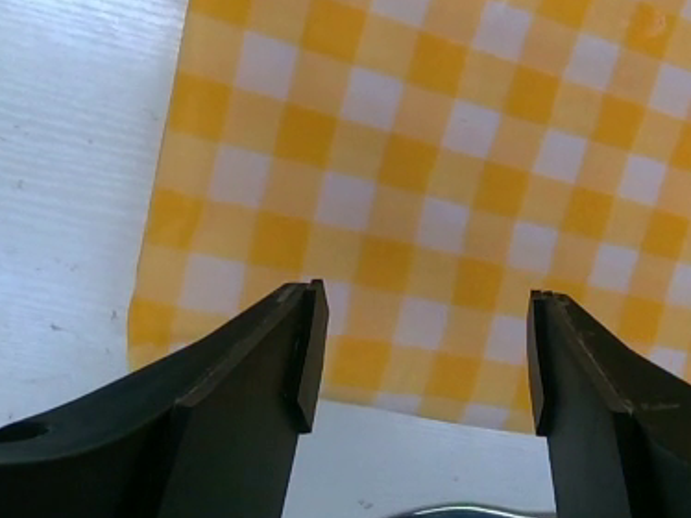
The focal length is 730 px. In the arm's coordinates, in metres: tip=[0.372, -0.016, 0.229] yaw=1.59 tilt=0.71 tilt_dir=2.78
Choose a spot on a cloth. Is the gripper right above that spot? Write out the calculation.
Cloth: pixel (675, 49)
Where the gripper would land: (306, 163)
Offset right in the picture ≈ 0.194 m
Offset up in the picture ≈ 0.054 m
Picture right, in the arm's axes = (cos(yaw), sin(yaw)) = (cos(1.59), sin(1.59)) = (-0.019, 1.000)
Picture up, in the arm's axes = (-sin(yaw), cos(yaw)) = (-1.000, -0.019)
Move = offset right * picture right + offset up * picture up = 0.194 * (-0.019, 1.000) + 0.054 * (-1.000, -0.019) = (-0.058, 0.193) m
Target = tip + move = (0.372, -0.016) + (-0.058, 0.193) = (0.314, 0.177) m
Length of the move = sqrt((-0.058)^2 + 0.193^2) = 0.202 m
Lined up (within 0.02 m)? 0.202 >= 0.02, so no
